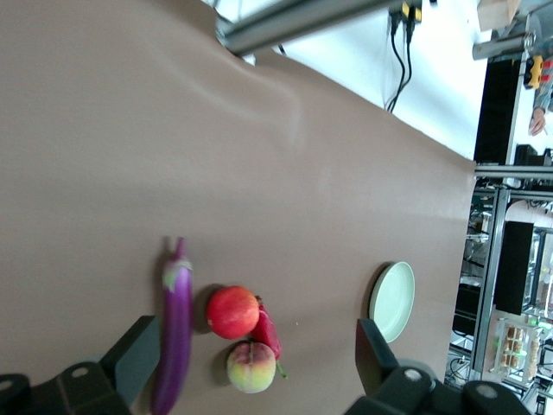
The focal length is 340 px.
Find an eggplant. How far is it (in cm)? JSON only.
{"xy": [171, 369], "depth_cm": 45.2}
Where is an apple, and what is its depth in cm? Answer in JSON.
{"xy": [251, 362], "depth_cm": 53.0}
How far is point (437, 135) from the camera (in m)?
1.080
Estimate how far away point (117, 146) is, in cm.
40.7
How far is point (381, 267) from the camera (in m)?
0.903
